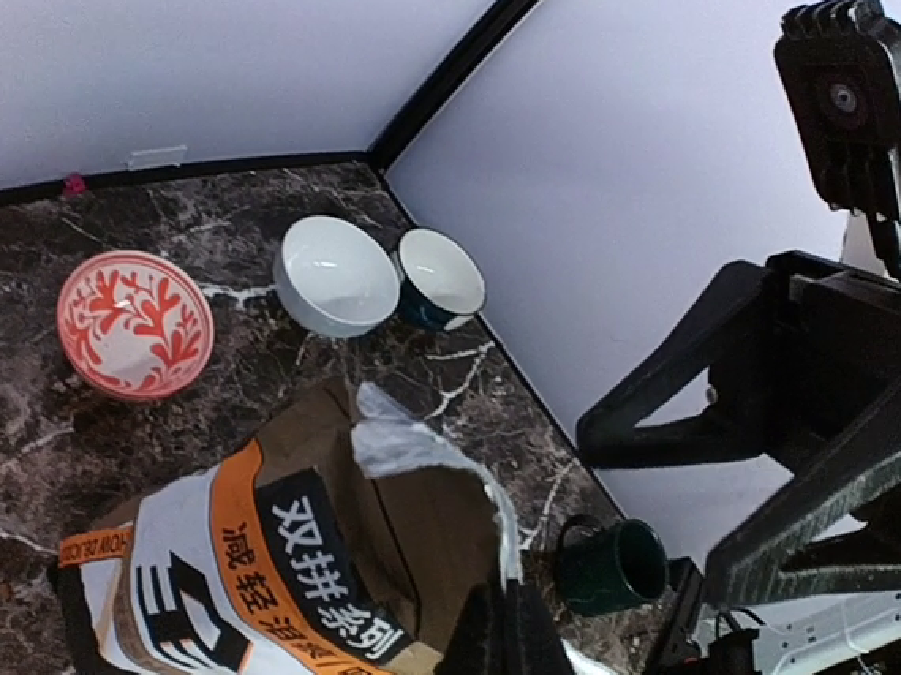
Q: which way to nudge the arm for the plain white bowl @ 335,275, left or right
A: Left, I think.
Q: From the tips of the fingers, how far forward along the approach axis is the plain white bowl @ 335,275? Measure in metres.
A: 0.406 metres forward.
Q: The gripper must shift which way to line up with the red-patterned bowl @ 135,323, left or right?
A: The red-patterned bowl @ 135,323? left.
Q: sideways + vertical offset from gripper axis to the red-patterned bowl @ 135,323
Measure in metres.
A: Go 0.270 metres left and 0.058 metres down.
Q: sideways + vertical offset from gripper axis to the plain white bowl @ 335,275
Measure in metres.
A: The gripper should go 0.152 metres left and 0.079 metres down.
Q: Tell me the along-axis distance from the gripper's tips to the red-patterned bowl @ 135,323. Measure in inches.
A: 9.8 inches more.
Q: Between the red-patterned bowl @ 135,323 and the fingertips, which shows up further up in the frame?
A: In the frame, the red-patterned bowl @ 135,323 appears further up.
